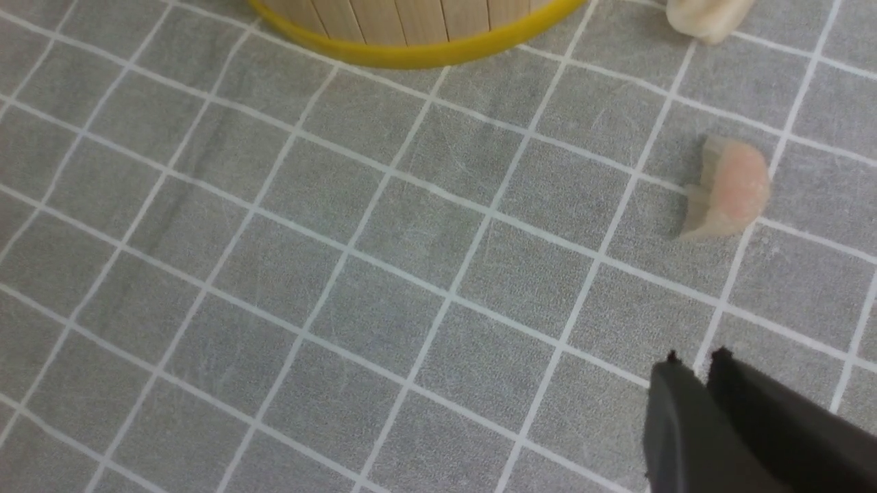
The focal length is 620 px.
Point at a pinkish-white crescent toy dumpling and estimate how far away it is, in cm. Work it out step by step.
Position in the image: (729, 197)
Edges: (723, 235), (733, 139)
Size in the image = sqrt((733 - 723)**2 + (235 - 139)**2) = 97 px
True size ~ 3.9 cm
Depth = focal length * true size / size in the image = 620 * 3.9 / 97 = 24.9 cm
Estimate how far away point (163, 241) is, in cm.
28.0
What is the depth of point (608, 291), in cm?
24.9
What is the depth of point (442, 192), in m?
0.271
